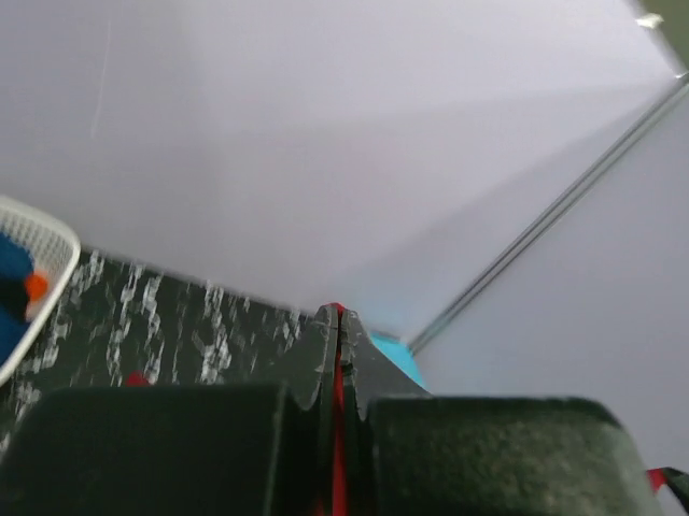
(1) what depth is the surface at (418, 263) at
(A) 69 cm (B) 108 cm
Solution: B
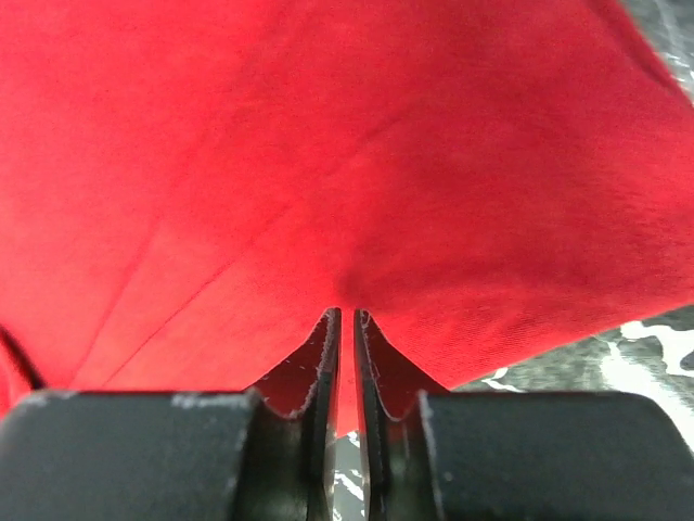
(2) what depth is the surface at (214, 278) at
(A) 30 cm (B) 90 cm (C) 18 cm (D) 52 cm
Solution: C
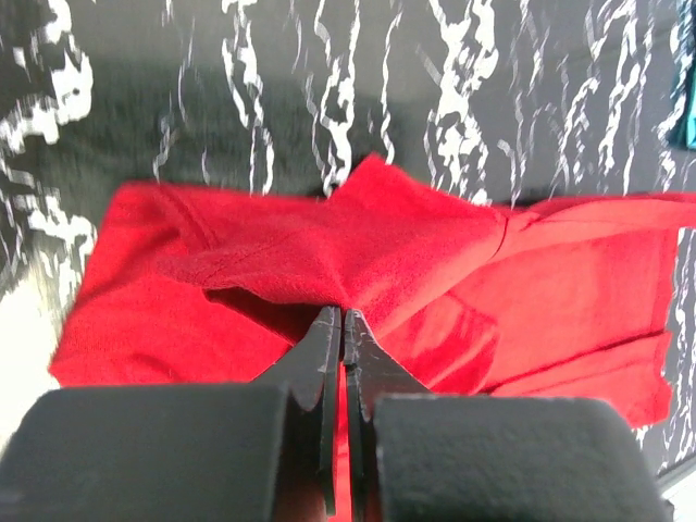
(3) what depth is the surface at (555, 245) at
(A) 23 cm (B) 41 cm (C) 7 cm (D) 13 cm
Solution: B
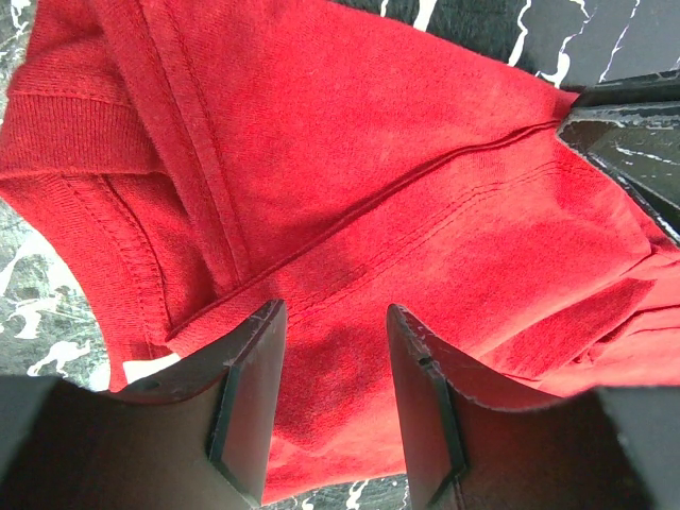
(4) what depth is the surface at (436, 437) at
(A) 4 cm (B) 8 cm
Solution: B
